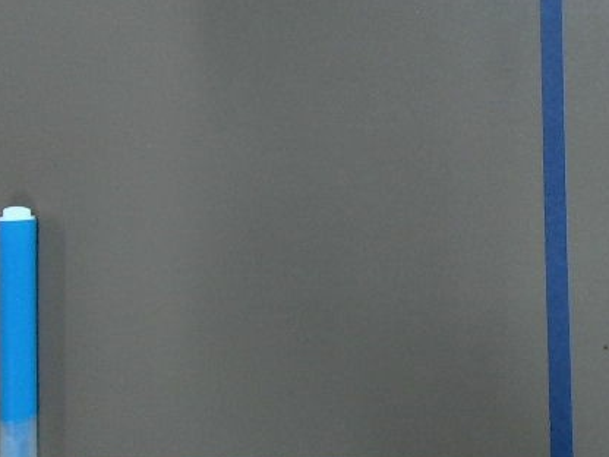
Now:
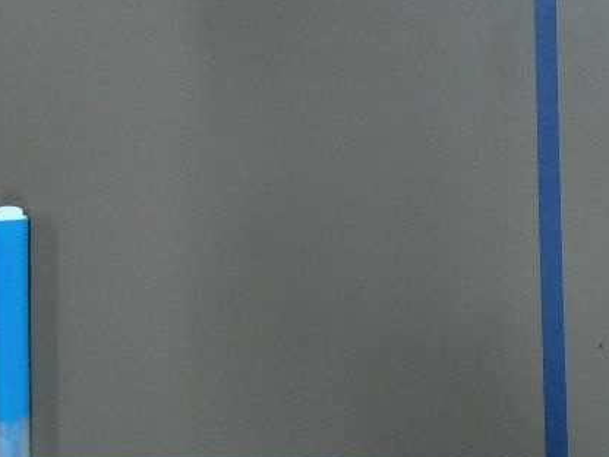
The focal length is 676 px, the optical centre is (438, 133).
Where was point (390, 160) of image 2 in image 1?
[396, 161]
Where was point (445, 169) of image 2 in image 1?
[451, 170]
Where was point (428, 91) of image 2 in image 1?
[434, 93]
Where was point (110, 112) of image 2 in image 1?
[118, 113]
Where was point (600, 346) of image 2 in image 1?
[606, 347]
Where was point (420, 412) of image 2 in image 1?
[426, 413]
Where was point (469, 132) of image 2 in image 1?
[474, 134]
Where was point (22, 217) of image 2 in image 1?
[30, 217]
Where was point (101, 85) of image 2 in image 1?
[109, 87]
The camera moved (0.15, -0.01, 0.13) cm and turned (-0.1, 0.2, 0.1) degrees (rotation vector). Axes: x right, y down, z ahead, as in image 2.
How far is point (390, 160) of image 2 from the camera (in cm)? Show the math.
In image 1: (396, 161)
Lens distortion: small
Without the rotation = (396, 161) rotated by (0.1, -0.2, -0.1) degrees = (394, 160)
Parallax in x = 394 − 390 = 4 px, too small to triangulate
Depth ≈ 31.7 cm
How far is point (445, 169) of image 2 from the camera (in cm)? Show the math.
In image 1: (451, 170)
Lens distortion: small
Without the rotation = (451, 170) rotated by (0.1, -0.2, -0.1) degrees = (449, 169)
Parallax in x = 449 − 445 = 4 px, too small to triangulate
Depth ≈ 31.5 cm
